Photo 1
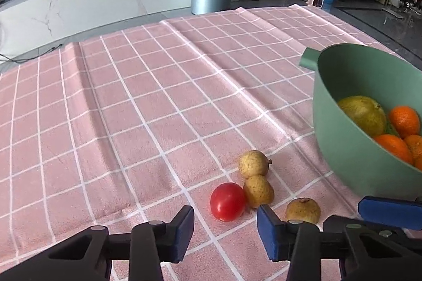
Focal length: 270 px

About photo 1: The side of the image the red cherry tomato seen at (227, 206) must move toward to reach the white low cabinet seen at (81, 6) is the left.
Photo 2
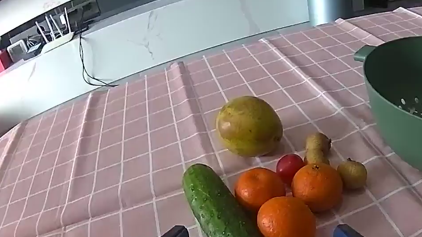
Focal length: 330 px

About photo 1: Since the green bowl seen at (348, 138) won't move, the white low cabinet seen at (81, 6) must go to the right in the image to meet it.
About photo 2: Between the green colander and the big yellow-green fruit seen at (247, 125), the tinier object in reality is the big yellow-green fruit.
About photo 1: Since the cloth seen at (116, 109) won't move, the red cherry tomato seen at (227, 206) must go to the left in the image to meet it.
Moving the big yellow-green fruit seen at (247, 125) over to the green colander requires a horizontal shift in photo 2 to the right.
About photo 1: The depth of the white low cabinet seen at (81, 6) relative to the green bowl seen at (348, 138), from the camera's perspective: farther.
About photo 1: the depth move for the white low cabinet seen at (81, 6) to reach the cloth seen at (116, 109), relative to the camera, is closer
